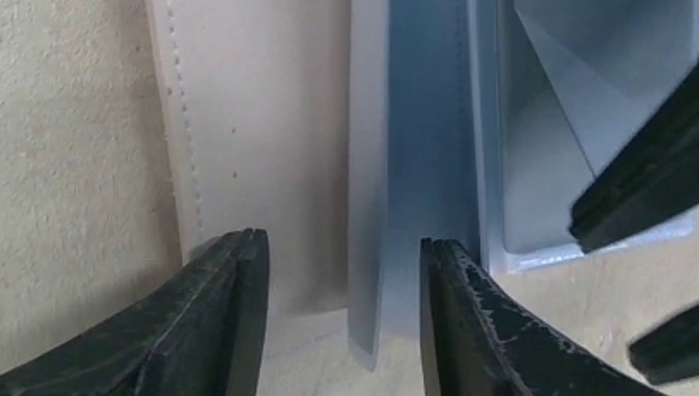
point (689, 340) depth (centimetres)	12.8
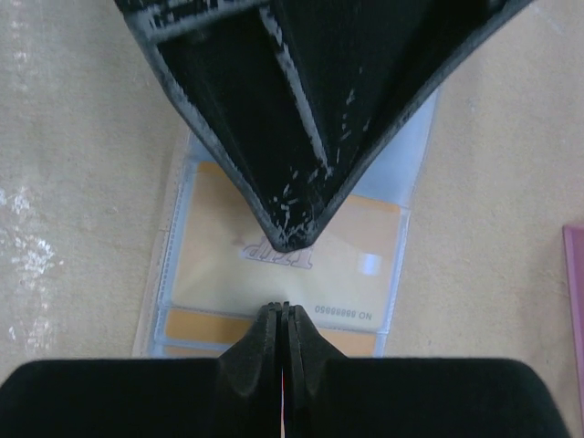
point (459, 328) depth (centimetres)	20.1
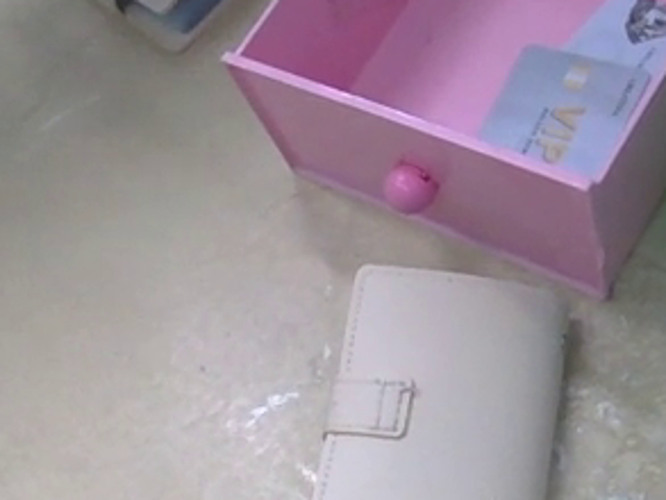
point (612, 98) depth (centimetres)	39.6
